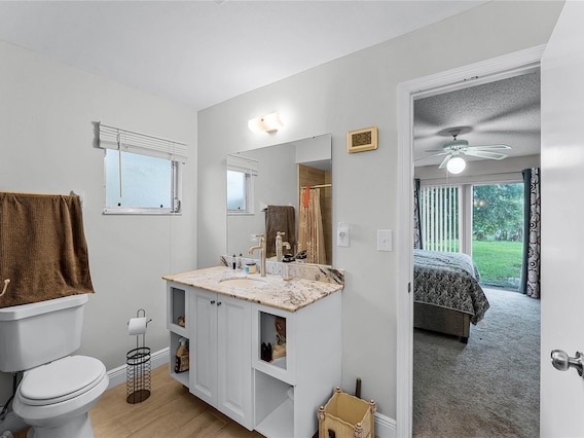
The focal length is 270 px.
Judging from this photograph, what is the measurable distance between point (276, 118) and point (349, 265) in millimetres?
1261

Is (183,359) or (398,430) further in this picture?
(183,359)

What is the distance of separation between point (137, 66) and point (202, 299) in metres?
1.76

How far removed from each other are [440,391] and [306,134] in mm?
2231

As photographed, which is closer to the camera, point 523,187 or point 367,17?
point 367,17

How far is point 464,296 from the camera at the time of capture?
2.84 meters

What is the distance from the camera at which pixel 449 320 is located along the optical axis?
9.65ft

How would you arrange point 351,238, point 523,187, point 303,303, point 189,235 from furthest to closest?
point 523,187, point 189,235, point 351,238, point 303,303

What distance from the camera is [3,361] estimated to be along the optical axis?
159 cm

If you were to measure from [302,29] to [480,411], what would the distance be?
2.76m

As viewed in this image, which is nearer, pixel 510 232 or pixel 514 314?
pixel 514 314

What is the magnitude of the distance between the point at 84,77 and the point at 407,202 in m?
2.49

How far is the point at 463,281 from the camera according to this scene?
289cm

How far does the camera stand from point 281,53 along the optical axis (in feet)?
5.98

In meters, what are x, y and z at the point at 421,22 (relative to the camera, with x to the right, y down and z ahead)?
(0.72, -1.10, 1.51)

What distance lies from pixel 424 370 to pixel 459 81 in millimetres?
2305

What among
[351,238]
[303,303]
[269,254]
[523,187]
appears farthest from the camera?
[523,187]

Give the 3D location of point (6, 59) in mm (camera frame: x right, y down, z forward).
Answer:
(-1790, -1005, 1743)

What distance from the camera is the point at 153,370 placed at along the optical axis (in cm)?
242

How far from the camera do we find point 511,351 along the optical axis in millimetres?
2691

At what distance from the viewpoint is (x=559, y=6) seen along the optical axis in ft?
3.95

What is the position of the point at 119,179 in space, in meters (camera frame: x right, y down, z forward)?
(-1.44, -0.33, 2.30)

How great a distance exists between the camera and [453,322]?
291 centimetres
